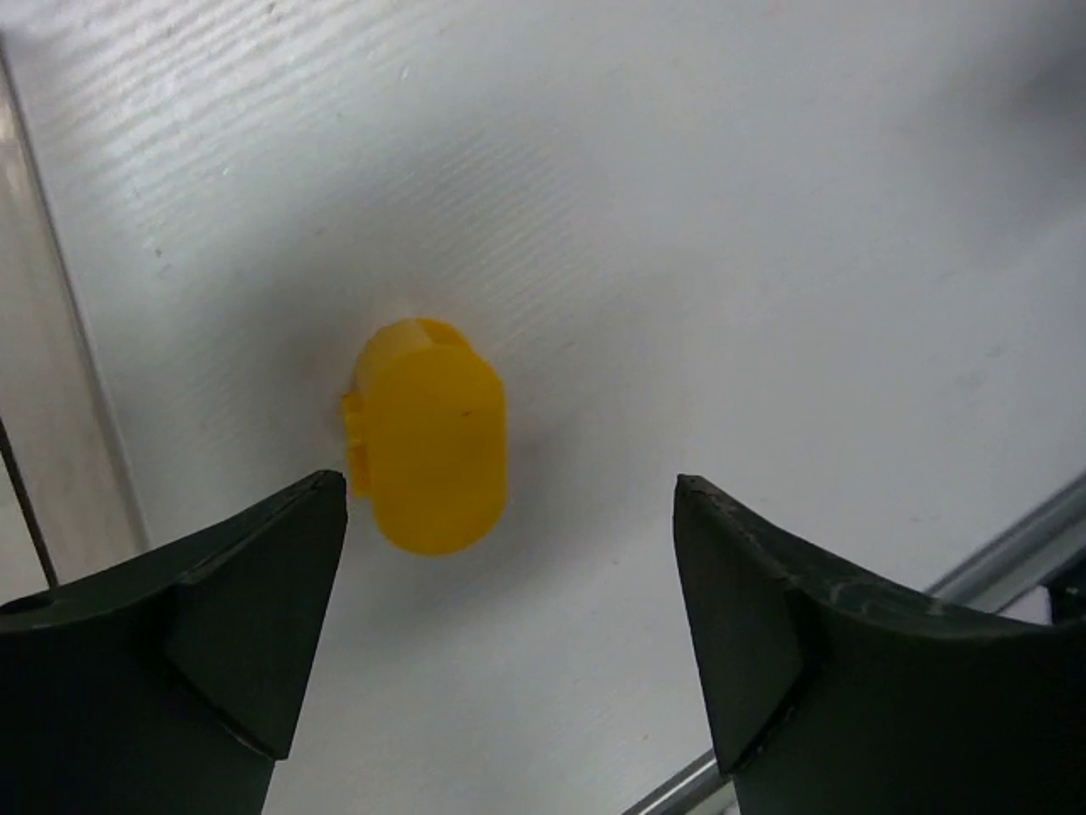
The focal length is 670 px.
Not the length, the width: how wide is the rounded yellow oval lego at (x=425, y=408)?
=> About 1.7 in
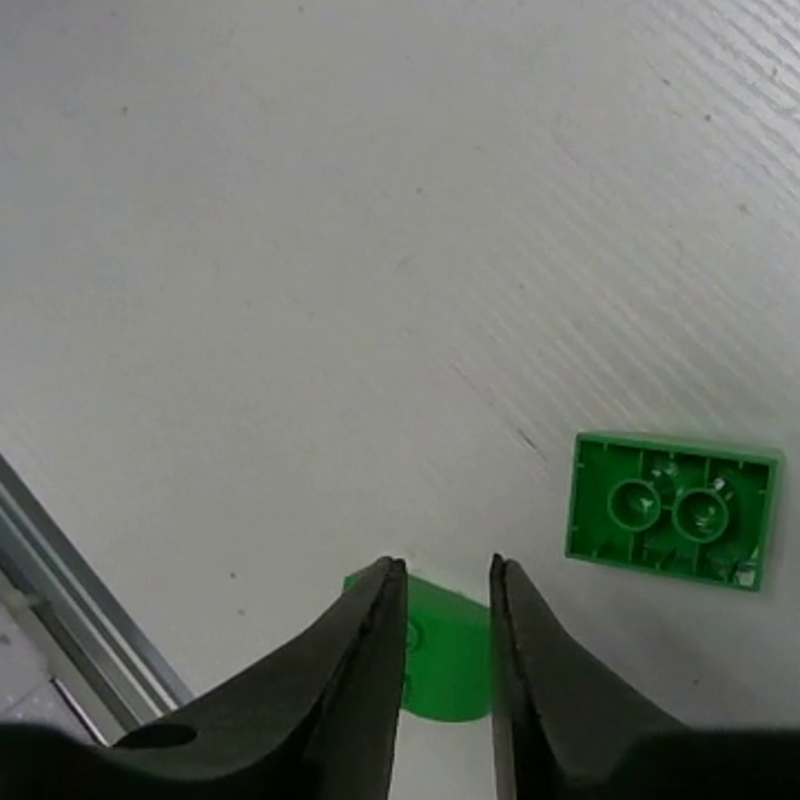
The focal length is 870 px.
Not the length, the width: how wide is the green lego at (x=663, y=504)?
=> About 1.8 in
